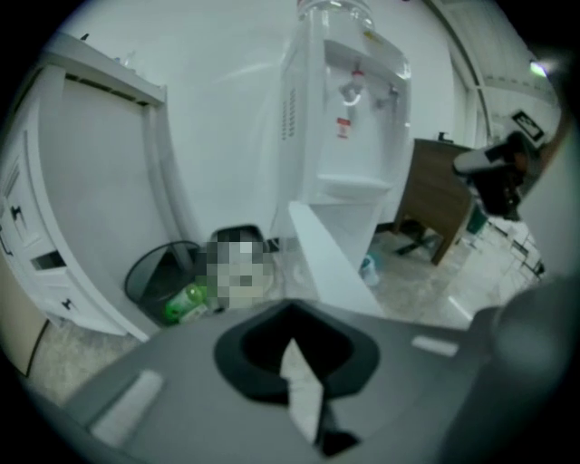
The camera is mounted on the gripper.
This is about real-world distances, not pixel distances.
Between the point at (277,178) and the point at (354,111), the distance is 385 mm.
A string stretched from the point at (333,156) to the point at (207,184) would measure 478 mm.
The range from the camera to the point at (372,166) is 301 mm.
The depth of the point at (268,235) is 678 mm.
